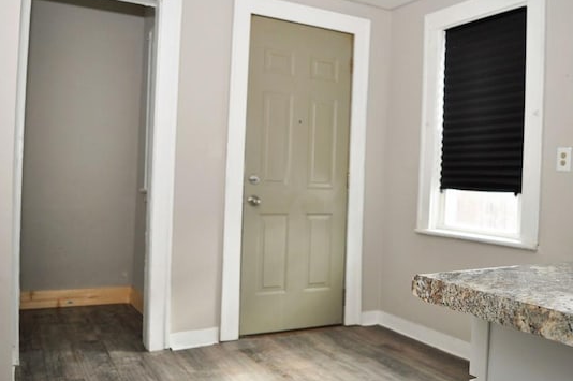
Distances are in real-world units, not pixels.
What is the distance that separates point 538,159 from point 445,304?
2210 mm

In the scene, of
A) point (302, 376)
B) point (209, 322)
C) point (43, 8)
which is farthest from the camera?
point (43, 8)

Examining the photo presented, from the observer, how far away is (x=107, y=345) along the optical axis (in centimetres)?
351

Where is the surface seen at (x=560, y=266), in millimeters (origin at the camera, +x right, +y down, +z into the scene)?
(697, 194, 1395)

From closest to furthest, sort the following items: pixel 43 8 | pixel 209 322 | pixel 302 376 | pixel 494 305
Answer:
1. pixel 494 305
2. pixel 302 376
3. pixel 209 322
4. pixel 43 8

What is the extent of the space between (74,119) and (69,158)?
32 centimetres

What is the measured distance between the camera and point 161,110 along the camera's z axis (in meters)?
3.39

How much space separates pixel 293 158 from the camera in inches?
151

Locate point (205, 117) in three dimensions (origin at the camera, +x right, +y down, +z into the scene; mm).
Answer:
(-510, -460, 3526)

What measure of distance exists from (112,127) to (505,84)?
10.4ft

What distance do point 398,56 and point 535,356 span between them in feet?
10.7

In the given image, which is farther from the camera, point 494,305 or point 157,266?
point 157,266

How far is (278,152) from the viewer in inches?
149

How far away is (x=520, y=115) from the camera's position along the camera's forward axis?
3122mm

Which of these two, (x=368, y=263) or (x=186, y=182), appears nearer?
(x=186, y=182)

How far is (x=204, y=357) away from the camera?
130 inches

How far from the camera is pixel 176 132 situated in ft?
11.3

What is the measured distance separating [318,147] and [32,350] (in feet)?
7.21

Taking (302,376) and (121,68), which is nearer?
(302,376)

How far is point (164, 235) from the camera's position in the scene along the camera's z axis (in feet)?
11.2

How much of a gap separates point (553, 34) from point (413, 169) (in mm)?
1285

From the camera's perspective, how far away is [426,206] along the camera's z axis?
372 cm

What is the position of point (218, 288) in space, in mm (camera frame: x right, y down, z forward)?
(-437, 628, 3611)
